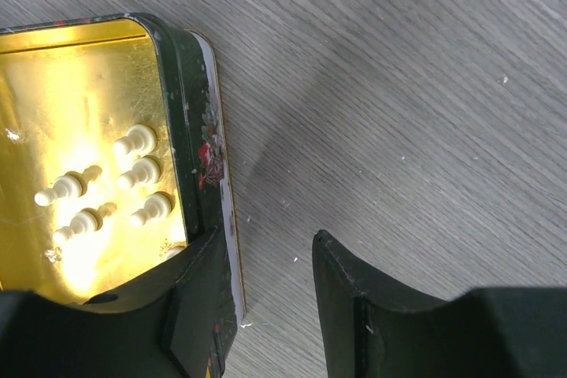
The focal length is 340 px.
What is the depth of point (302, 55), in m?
0.157
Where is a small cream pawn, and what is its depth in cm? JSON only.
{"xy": [157, 209], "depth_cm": 18.3}
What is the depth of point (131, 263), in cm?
21.0
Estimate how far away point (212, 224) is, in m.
0.155
